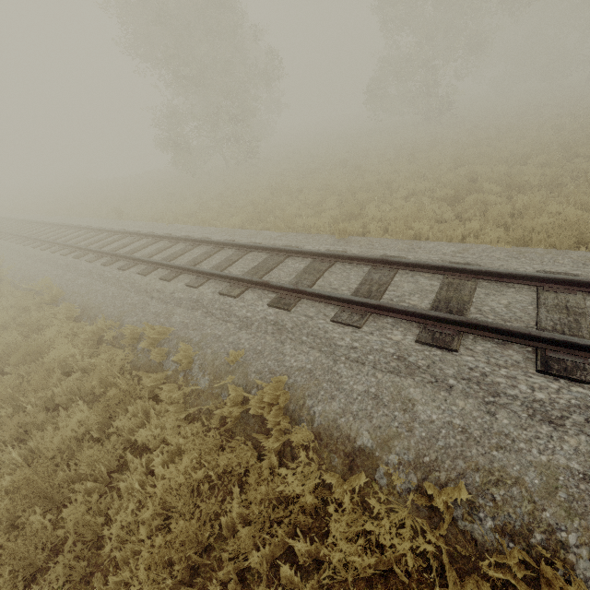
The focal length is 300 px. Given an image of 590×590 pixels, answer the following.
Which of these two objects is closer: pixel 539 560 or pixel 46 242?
pixel 539 560

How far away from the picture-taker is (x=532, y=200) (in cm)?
787

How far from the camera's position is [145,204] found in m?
18.9

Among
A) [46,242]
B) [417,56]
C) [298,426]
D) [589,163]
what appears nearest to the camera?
[298,426]

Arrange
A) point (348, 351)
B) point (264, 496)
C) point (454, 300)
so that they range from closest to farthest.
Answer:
point (264, 496) < point (348, 351) < point (454, 300)

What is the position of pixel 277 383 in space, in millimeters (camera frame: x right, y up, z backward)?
(-251, -1229, -4117)

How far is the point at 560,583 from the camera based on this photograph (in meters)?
2.19

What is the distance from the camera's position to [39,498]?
3.69 m

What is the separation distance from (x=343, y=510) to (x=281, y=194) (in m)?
13.2

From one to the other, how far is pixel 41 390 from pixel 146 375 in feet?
6.58

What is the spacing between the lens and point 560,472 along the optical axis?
278cm

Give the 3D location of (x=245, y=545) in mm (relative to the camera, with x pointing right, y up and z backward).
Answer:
(-499, -2530, -2982)

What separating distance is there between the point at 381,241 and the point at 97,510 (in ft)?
24.1

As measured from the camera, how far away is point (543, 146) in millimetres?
12469

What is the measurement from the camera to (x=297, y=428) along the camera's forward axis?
3.91 m

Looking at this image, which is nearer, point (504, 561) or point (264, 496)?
point (504, 561)

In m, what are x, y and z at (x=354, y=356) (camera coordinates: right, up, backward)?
(0.89, -0.92, -4.42)

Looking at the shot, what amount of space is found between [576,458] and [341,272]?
14.5 feet

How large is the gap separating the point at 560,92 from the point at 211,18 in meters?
32.8

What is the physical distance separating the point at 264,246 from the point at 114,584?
646 centimetres

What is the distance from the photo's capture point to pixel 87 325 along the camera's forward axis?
7113 mm

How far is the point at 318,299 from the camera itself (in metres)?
5.52

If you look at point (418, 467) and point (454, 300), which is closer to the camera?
point (418, 467)
